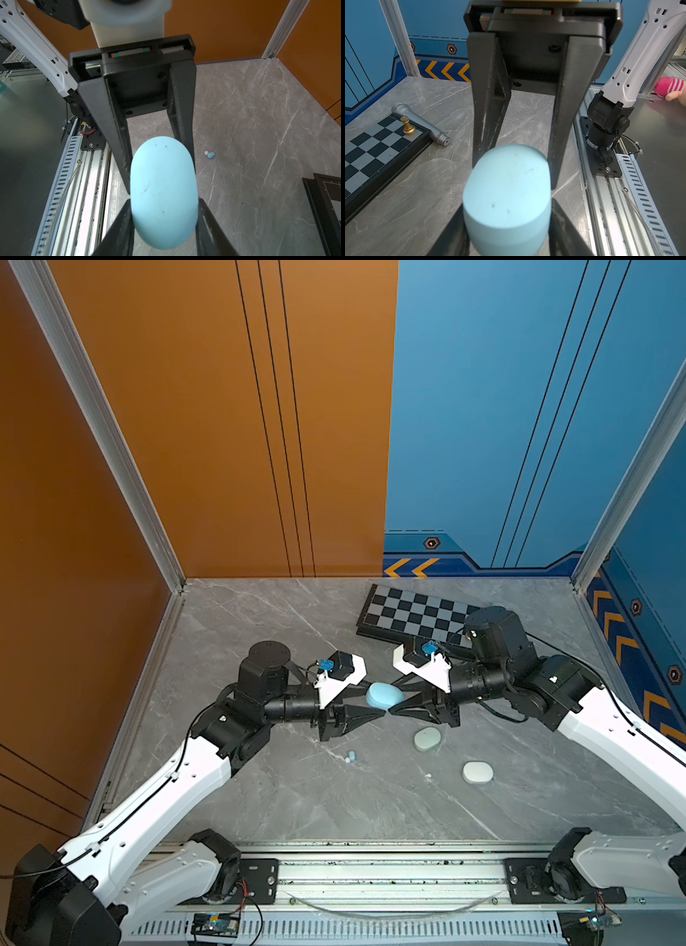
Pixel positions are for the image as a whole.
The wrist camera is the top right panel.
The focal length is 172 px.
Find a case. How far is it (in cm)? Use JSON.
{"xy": [506, 172], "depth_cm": 8.2}
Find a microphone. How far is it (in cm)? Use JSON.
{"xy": [418, 123], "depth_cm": 49.4}
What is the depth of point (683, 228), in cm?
33.6
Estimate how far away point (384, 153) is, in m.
0.415
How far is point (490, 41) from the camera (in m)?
0.107
